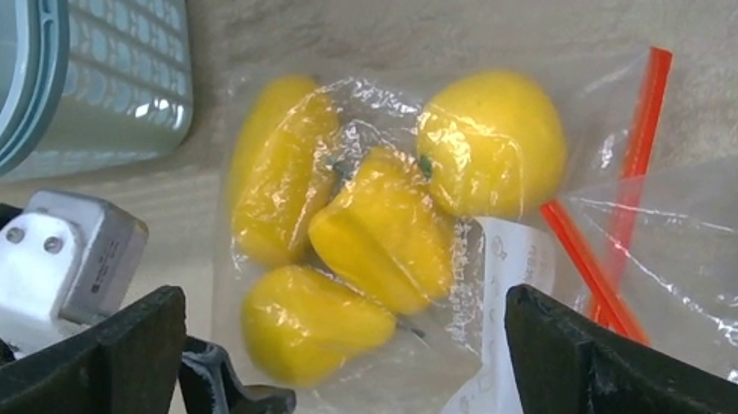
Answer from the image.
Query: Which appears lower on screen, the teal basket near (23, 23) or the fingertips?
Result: the fingertips
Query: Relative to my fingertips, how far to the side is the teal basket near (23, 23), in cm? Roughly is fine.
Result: 13 to the left
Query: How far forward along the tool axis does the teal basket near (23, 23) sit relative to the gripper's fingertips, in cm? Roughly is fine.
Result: 14
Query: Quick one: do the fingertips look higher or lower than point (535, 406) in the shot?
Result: higher
